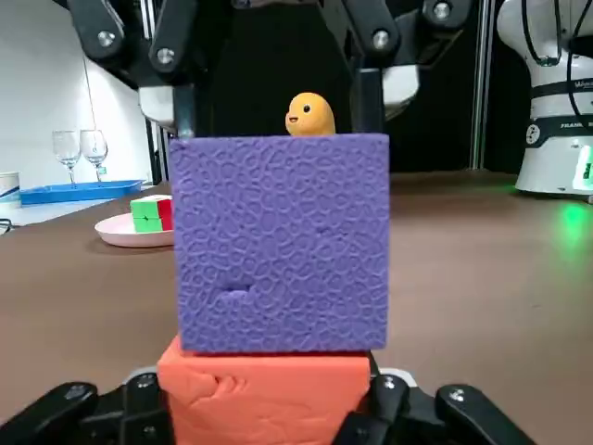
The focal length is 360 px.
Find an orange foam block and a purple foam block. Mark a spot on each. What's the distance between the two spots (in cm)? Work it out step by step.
Orange foam block: pixel (227, 399), depth ≈ 10.0 cm
Purple foam block: pixel (283, 217), depth ≈ 9.0 cm
Difference across the image ≈ 5.3 cm
Depth difference = 10.0 − 9.0 = 1.0 cm
Straight-line distance = √(difference across the image² + depth difference²) = √(5.3² + 1.0²) = 5.4 cm
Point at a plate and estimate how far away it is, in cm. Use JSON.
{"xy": [122, 238], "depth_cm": 45.4}
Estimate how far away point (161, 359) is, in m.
0.101
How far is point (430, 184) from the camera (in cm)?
94.5
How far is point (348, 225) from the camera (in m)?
0.091
